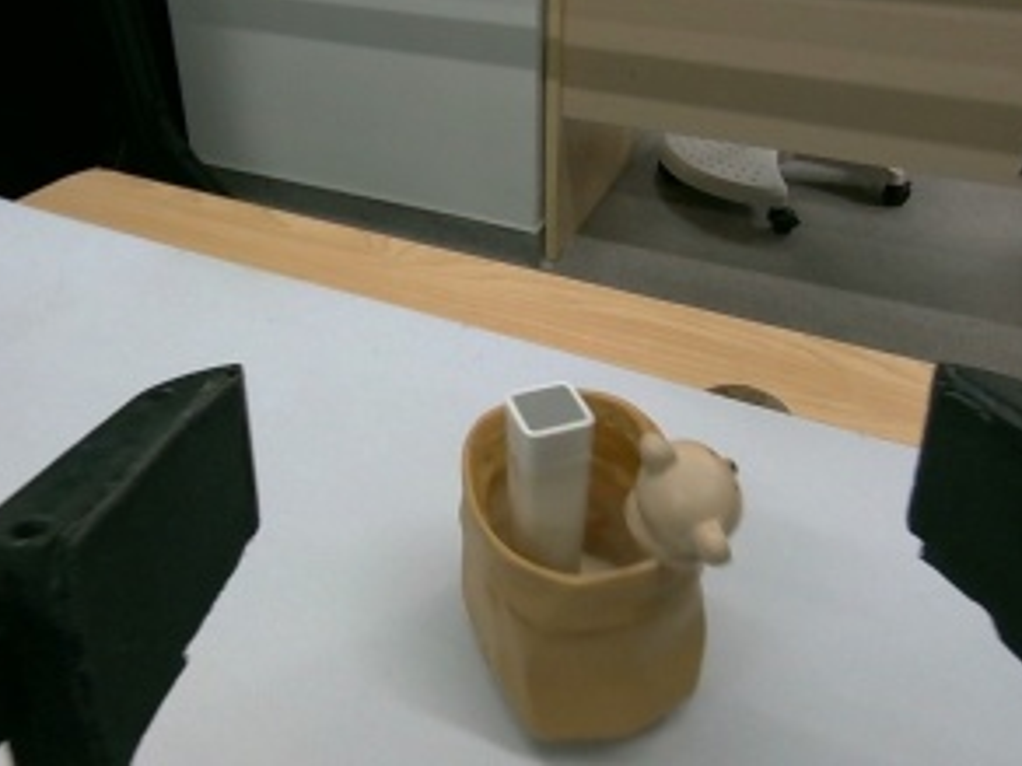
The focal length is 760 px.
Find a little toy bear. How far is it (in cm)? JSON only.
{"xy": [684, 501], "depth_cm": 18.3}
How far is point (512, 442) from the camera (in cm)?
21.5
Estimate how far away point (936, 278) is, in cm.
163.7
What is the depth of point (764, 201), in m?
1.745
